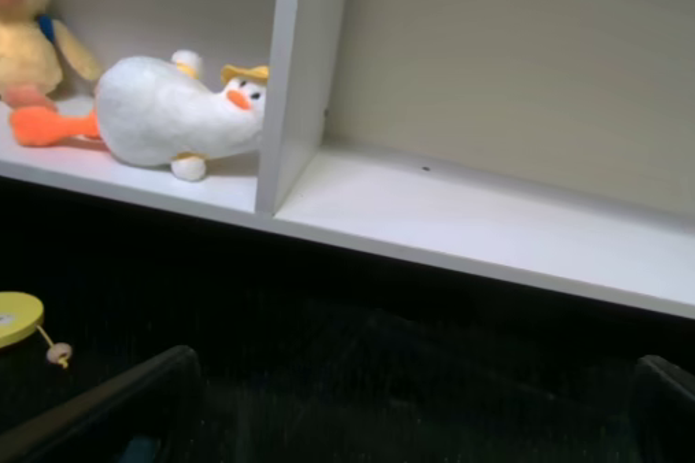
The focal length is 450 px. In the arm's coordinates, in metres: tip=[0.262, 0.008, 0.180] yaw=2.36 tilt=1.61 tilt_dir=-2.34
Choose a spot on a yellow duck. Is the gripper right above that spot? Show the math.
Yellow duck: pixel (21, 70)
Spot straight below the gripper: below the picture
Error right in the picture: about -0.321 m
Error up in the picture: about 0.290 m
Picture right, in the arm's axes = (cos(yaw), sin(yaw)) = (cos(2.36), sin(2.36)) = (-0.710, 0.704)
Picture up, in the arm's axes = (-sin(yaw), cos(yaw)) = (-0.704, -0.710)
Move = error right * picture right + error up * picture up = -0.321 * (-0.710, 0.704) + 0.290 * (-0.704, -0.710) = (0.024, -0.432) m
Target = tip + move = (0.262, 0.008) + (0.024, -0.432) = (0.286, -0.424) m
Distance to move = sqrt(0.024^2 + (-0.432)^2) = 0.433 m
Lined up (within 0.02 m)? 0.433 >= 0.02, so no
